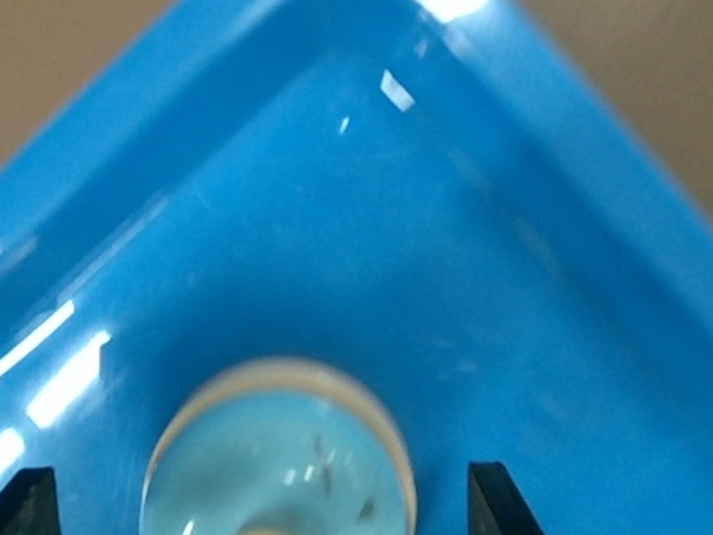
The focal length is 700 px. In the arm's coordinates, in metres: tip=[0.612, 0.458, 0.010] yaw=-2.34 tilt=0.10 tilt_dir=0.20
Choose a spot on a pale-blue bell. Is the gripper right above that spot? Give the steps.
Pale-blue bell: pixel (278, 510)
Where the gripper would land: (262, 478)
Error right in the picture ≈ 0.007 m
Error up in the picture ≈ 0.004 m
Picture right, in the arm's axes = (cos(yaw), sin(yaw)) = (cos(-2.34), sin(-2.34)) = (-0.696, -0.718)
Picture up, in the arm's axes = (-sin(yaw), cos(yaw)) = (0.718, -0.696)
Move = error right × picture right + error up × picture up = 0.007 × (-0.696, -0.718) + 0.004 × (0.718, -0.696) = (-0.002, -0.008) m
Goal = tip + move = (0.612, 0.458) + (-0.002, -0.008) = (0.610, 0.450) m
Length of the move = √((-0.002)² + (-0.008)²) = 0.008 m
Lined up (within 0.02 m)? 0.008 < 0.02, so yes
